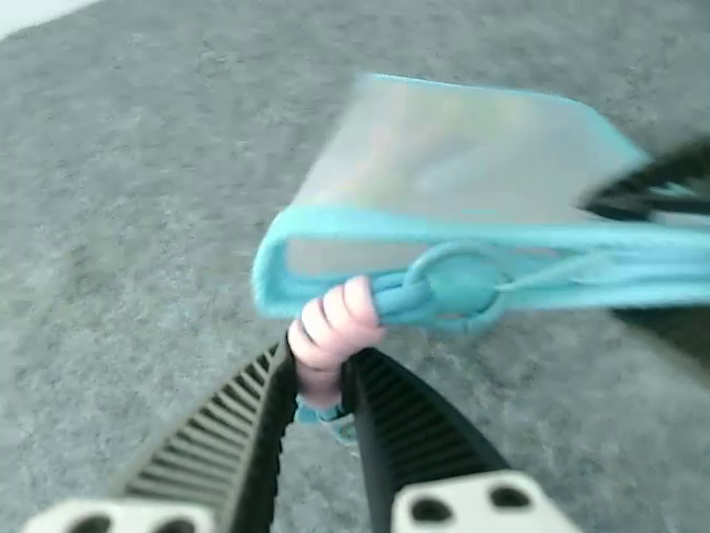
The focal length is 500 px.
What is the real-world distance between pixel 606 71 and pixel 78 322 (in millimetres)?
273

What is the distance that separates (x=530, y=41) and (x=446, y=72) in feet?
0.14

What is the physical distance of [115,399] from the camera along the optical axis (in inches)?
9.05

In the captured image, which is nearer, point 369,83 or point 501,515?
point 501,515

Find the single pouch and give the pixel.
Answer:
(444,156)

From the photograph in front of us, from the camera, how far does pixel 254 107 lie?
0.26 meters

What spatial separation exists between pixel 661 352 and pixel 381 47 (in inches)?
7.63

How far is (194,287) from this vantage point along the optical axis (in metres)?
0.24

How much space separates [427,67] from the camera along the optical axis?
250 mm

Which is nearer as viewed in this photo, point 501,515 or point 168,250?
point 501,515

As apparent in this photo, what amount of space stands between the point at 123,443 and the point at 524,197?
0.21 m

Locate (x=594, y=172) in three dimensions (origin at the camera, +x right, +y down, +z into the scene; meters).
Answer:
(0.110, -0.040, 0.226)

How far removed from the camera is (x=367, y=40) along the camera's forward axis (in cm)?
26.2

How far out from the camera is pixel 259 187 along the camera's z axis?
0.25 meters

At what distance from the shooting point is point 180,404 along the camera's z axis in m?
0.23

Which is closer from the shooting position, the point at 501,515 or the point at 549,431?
the point at 501,515

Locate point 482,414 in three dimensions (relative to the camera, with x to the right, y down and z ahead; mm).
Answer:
(58, 64, 216)

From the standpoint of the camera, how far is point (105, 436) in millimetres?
228
